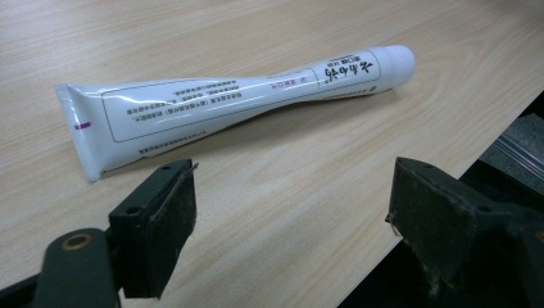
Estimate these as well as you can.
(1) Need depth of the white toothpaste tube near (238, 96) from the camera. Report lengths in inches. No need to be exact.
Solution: It's about 6 in away.
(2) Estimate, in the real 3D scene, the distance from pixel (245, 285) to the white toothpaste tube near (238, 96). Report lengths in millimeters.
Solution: ~88 mm
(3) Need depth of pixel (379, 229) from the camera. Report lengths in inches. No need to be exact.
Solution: Approximately 5 in.
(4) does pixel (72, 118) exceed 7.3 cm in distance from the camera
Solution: yes
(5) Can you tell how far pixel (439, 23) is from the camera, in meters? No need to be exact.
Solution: The camera is 0.26 m from pixel (439, 23).
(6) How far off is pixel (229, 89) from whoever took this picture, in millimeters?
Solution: Roughly 141 mm.
